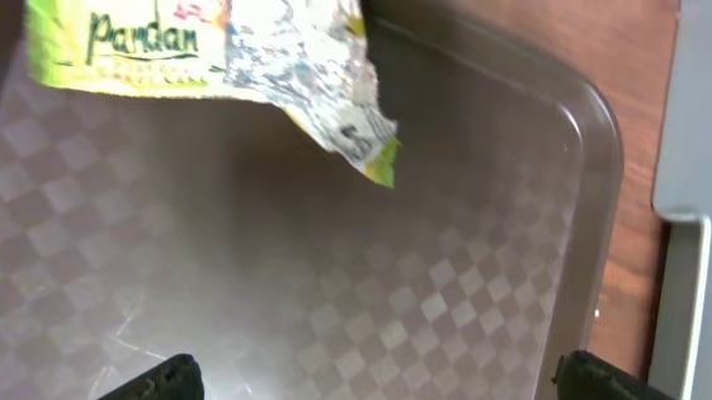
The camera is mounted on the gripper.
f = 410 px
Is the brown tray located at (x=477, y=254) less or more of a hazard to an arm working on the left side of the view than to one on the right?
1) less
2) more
1
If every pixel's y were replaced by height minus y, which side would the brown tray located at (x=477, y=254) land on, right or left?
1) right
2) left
1
